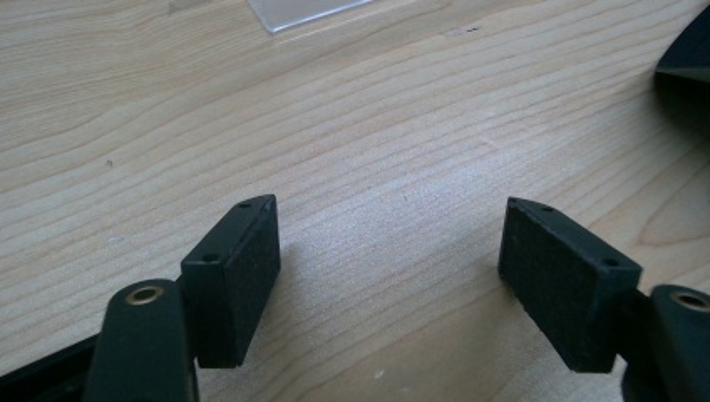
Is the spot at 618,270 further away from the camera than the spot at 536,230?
No
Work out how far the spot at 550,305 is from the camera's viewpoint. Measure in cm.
The spot at 550,305 sits about 9.2cm away.
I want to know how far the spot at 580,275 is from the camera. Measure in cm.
I'd say 8.1cm.
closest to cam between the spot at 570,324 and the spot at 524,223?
The nearer one is the spot at 570,324.
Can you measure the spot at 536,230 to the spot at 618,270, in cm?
Just about 2.6cm.
